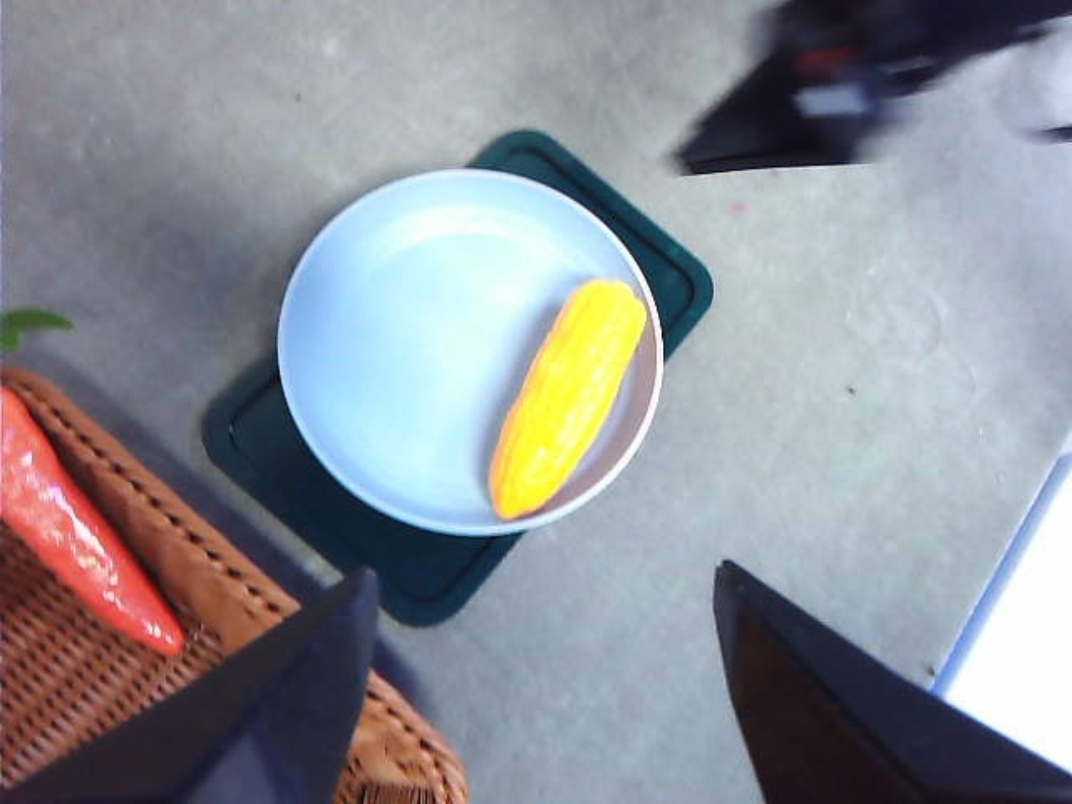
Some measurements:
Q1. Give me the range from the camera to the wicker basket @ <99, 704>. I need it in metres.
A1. 0.349 m.

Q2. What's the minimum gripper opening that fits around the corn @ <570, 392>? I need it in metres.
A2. 0.046 m.

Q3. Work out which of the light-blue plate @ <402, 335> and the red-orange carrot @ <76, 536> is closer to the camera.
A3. The red-orange carrot.

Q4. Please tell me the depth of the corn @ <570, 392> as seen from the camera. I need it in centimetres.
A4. 39.4 cm.

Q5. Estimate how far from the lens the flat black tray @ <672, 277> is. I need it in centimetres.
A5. 46.5 cm.

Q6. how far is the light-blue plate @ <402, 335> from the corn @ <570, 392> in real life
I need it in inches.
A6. 4.1 in.

